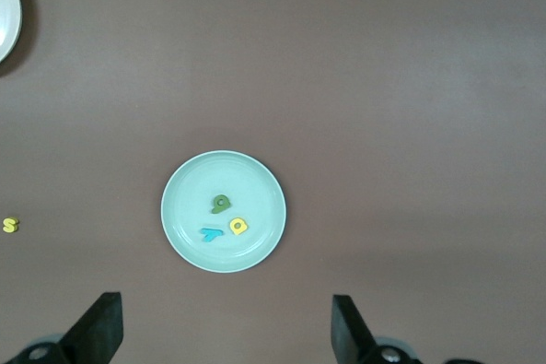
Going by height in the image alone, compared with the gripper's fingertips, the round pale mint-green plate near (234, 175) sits higher.
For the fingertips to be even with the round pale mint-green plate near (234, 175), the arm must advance 415 mm.
